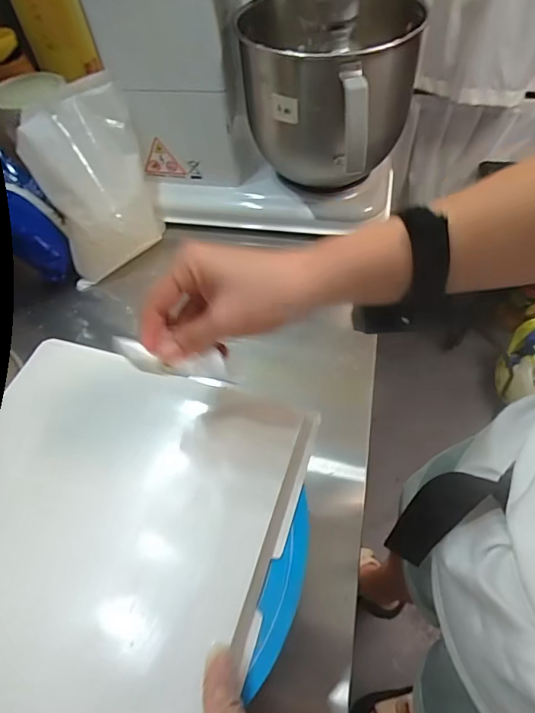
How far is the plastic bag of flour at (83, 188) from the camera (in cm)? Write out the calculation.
Endpoints: (54, 95), (135, 258)
Actual size ≈ 24.3 cm
Size in the image = √((135 - 54)² + (258 - 95)²) = 182 px
Focal length ≈ 450 px
Depth = focal length · actual size / size in the image = 450 · 24.3 / 182 = 60.1 cm
